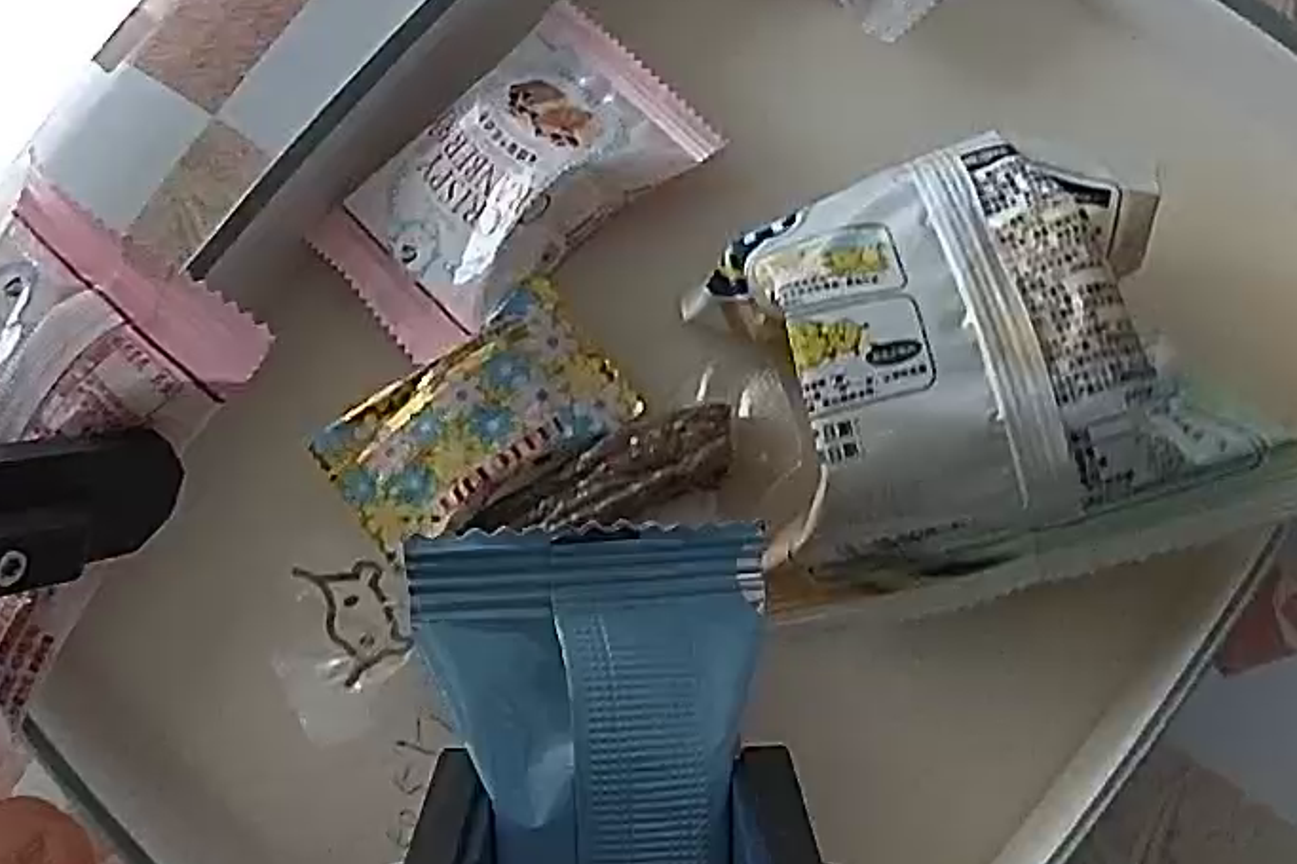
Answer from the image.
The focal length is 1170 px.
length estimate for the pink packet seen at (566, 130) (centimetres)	8.1
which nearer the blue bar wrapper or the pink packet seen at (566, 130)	blue bar wrapper
